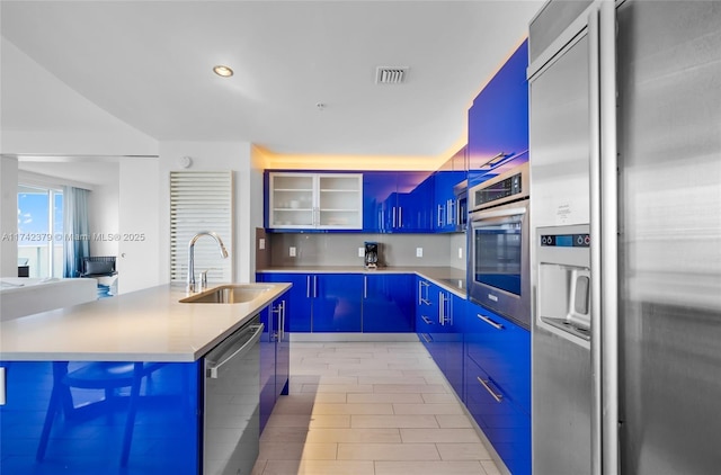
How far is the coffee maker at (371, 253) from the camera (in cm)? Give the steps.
Opposite edges: (371, 241), (371, 268)
Actual span ≈ 36.0 cm
Apparent span = 268 − 241 = 27 px
Focal length ≈ 330 px
Distance from the camera = focal length × actual span / apparent span = 330 × 36.0 / 27 = 440.0 cm
